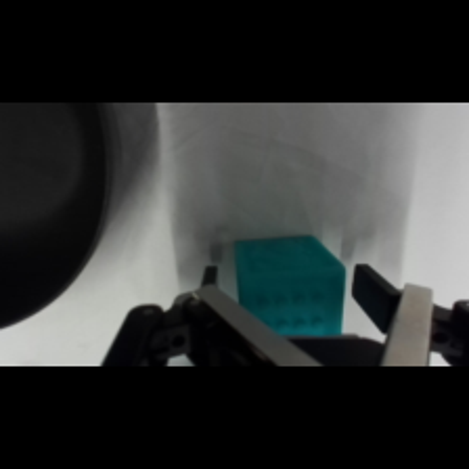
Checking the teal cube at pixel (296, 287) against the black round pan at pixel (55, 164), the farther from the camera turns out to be the black round pan.
